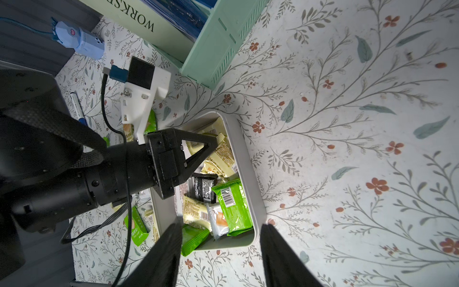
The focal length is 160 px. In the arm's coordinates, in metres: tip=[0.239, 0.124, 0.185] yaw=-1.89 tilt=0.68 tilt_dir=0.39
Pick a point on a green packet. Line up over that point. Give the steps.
Green packet: at (230, 193)
Going straight down, the gripper lands at: (276, 179)
Error right in the image ~ -0.057 m
Error up in the image ~ -0.017 m
Image right, in the arm's axes = (cos(yaw), sin(yaw)) = (cos(-1.89), sin(-1.89)) = (-0.314, -0.949)
Image up, in the arm's axes = (-sin(yaw), cos(yaw)) = (0.949, -0.314)
Move = error right * image right + error up * image up = -0.057 * (-0.314, -0.949) + (-0.017) * (0.949, -0.314) = (0.002, 0.059) m
Target = tip + move = (0.239, 0.124) + (0.002, 0.059) = (0.241, 0.183) m
Length of the move = sqrt(0.002**2 + 0.059**2) = 0.059 m
Lined up already (within 0.02 m)? 0.059 >= 0.02, so no
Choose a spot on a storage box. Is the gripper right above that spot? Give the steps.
Storage box: at (163, 206)
Going straight down, the gripper lands at: (276, 179)
Error right in the image ~ -0.208 m
Error up in the image ~ -0.063 m
Image right, in the arm's axes = (cos(yaw), sin(yaw)) = (cos(-1.89), sin(-1.89)) = (-0.314, -0.949)
Image up, in the arm's axes = (-sin(yaw), cos(yaw)) = (0.949, -0.314)
Move = error right * image right + error up * image up = -0.208 * (-0.314, -0.949) + (-0.063) * (0.949, -0.314) = (0.006, 0.217) m
Target = tip + move = (0.239, 0.124) + (0.006, 0.217) = (0.245, 0.341) m
Length of the move = sqrt(0.006**2 + 0.217**2) = 0.217 m
Lined up (within 0.02 m)? 0.217 >= 0.02, so no
